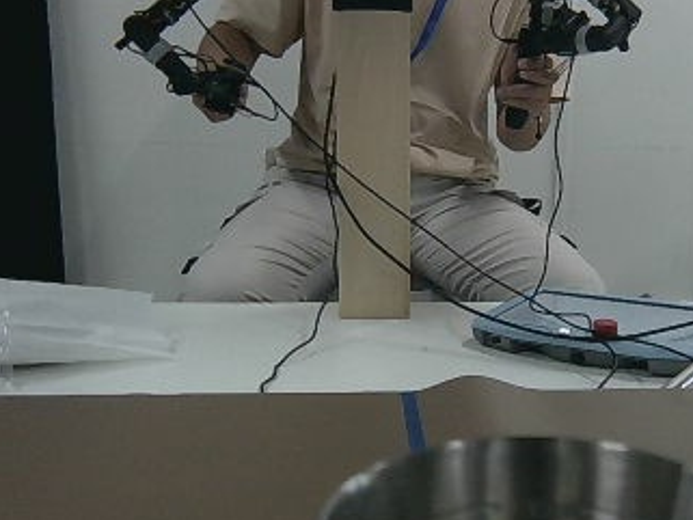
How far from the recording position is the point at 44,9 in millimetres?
2432

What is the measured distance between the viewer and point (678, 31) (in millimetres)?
2579

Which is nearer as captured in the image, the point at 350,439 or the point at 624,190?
the point at 350,439

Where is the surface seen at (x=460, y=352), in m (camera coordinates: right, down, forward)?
(0.135, 0.110, 1.179)

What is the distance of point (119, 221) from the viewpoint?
8.580ft

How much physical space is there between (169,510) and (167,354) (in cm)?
64.1

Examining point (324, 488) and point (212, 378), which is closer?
point (324, 488)

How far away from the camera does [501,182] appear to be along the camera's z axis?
2636 mm

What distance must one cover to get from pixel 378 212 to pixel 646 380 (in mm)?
421

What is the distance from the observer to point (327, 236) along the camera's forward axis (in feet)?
5.195

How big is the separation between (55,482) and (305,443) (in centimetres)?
14.7

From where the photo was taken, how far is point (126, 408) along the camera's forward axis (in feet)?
2.287

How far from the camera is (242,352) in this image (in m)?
1.187

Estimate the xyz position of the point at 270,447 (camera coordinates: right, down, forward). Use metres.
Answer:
(-0.047, 0.117, 0.626)

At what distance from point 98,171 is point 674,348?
181.8 centimetres

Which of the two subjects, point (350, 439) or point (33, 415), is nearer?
point (350, 439)

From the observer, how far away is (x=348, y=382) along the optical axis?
42.35 inches

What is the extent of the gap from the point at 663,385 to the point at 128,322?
61.7cm

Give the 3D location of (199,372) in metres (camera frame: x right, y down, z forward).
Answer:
(-0.159, 0.123, 1.113)

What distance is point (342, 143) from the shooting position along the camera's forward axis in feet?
4.250

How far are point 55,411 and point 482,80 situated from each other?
125.0 centimetres

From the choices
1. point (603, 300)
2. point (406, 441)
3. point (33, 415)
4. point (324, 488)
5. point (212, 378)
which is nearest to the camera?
point (324, 488)

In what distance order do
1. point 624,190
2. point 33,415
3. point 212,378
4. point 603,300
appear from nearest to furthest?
point 33,415, point 212,378, point 603,300, point 624,190
